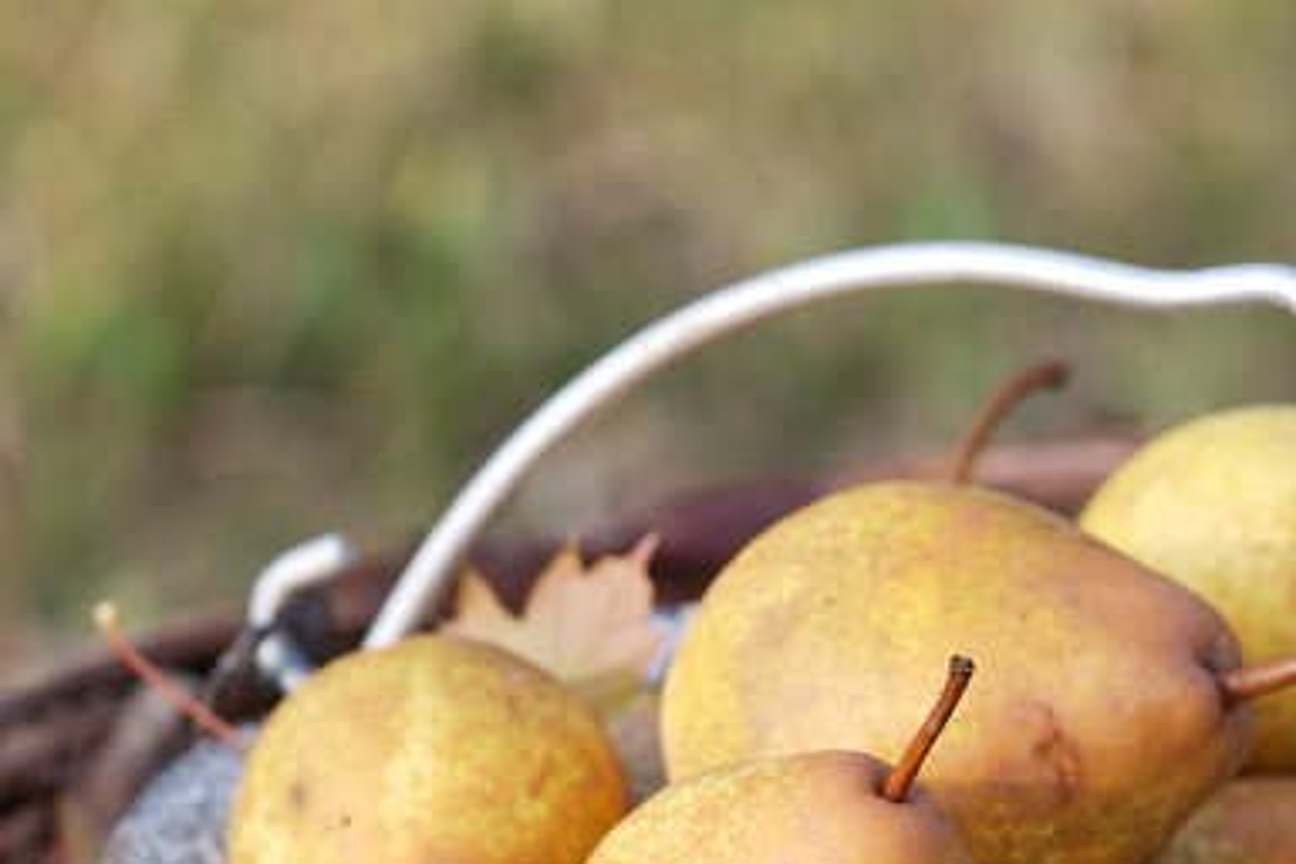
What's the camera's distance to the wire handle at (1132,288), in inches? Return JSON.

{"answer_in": 24.4}

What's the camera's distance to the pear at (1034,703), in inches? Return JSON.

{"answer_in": 21.7}

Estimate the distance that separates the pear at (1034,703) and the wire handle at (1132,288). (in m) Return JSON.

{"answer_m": 0.090}

